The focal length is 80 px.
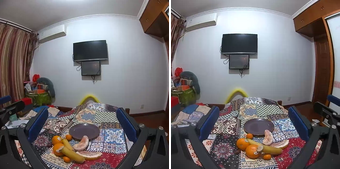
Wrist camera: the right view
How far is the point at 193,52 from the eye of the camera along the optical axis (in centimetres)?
136.4

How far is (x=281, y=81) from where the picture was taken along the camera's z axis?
184.8cm

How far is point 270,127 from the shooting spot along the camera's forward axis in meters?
0.475

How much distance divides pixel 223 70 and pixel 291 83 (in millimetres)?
1618

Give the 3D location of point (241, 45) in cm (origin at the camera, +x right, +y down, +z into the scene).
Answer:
(-27.2, -77.7, 148.5)

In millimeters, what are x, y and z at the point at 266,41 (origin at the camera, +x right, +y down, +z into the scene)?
(242, -945, 1616)

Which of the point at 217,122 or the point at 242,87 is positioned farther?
the point at 242,87

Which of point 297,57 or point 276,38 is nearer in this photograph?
point 276,38

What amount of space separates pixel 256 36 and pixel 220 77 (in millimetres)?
1125

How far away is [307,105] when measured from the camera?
2.049 meters

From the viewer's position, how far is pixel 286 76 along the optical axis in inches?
72.71

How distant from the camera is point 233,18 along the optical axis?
4.542 ft

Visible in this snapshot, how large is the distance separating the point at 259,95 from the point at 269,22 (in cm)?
175.5

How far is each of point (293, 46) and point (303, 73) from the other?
2.501 ft

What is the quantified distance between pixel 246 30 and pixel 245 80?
43.50 inches

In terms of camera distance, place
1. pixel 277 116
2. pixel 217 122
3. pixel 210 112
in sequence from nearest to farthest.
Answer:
pixel 210 112, pixel 217 122, pixel 277 116

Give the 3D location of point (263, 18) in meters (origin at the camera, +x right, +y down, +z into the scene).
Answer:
(0.198, -1.554, 1.495)

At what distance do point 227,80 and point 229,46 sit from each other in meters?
0.703

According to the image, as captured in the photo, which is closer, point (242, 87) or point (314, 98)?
point (242, 87)

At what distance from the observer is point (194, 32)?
1.267 meters

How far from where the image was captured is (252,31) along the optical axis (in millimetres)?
1524

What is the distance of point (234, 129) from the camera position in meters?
0.441

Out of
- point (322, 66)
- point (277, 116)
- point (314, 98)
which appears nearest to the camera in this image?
point (277, 116)
